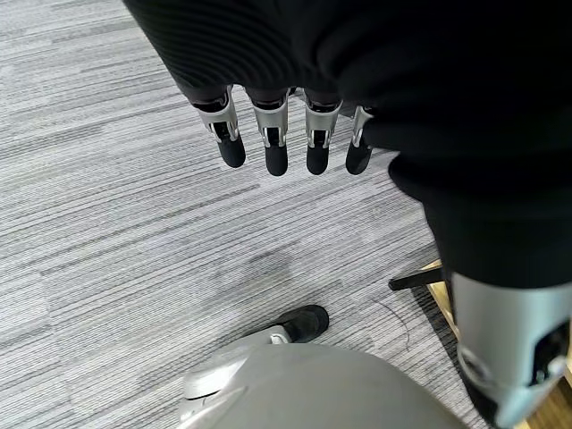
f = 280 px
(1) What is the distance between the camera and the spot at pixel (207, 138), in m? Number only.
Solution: 0.751
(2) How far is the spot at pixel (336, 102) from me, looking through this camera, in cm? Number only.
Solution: 14.4
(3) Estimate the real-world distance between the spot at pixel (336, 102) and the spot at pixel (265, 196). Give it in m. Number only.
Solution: 0.579
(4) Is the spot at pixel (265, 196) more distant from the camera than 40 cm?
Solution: yes
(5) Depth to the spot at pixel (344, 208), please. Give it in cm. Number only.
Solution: 73.8
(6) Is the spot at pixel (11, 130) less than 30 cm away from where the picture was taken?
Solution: no
